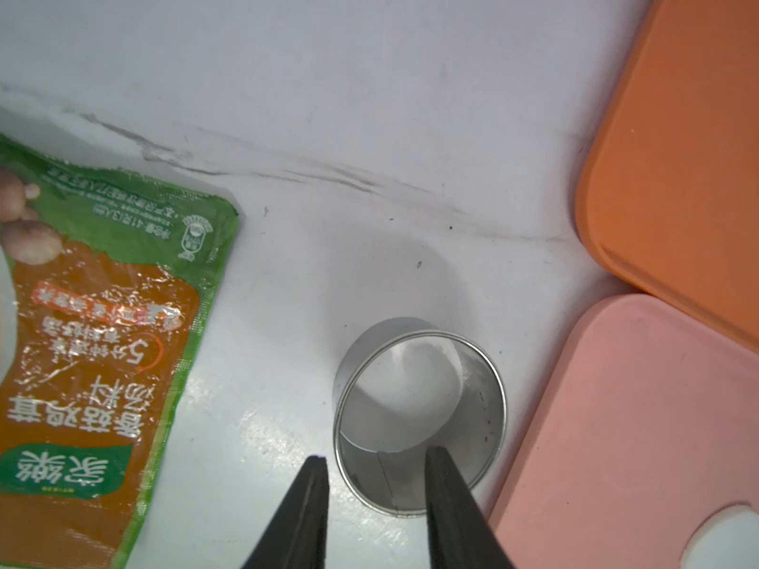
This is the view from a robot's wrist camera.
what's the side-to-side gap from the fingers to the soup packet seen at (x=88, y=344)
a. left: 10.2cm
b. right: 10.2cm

a.

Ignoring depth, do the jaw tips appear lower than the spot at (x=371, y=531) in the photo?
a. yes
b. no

b.

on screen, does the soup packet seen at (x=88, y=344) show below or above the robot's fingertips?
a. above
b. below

a.

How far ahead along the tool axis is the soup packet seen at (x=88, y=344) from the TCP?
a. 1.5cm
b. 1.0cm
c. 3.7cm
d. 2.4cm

c.

